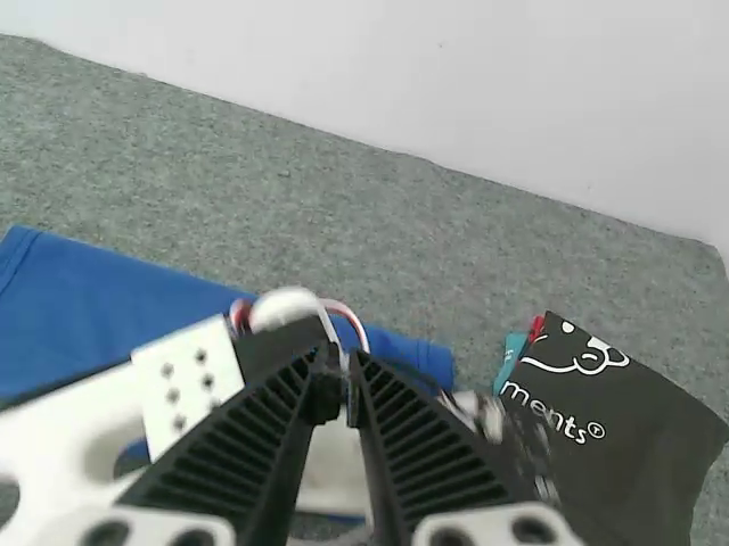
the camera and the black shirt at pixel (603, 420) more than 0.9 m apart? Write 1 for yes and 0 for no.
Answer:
0
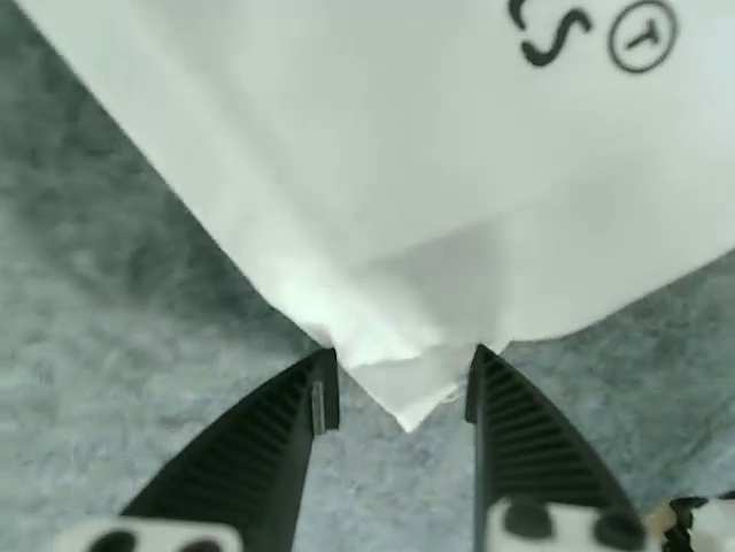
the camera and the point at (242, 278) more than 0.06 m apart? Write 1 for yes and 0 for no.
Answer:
1
